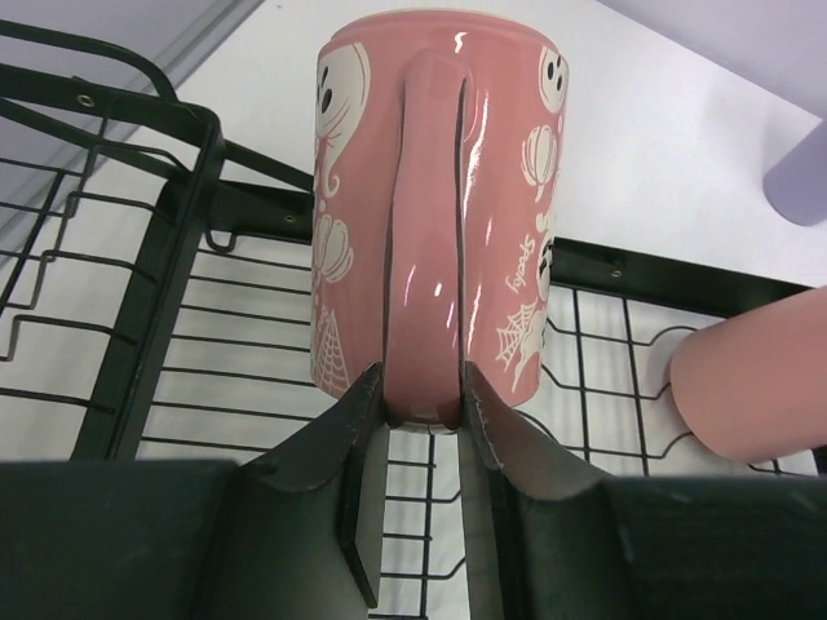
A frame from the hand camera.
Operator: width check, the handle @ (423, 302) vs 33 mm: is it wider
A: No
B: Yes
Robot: A: No
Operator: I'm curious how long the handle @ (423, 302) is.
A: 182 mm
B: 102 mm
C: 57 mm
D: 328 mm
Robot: B: 102 mm
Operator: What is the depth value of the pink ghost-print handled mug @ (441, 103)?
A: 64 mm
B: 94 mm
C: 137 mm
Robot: C: 137 mm
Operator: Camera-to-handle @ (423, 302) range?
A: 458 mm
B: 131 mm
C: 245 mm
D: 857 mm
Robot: B: 131 mm
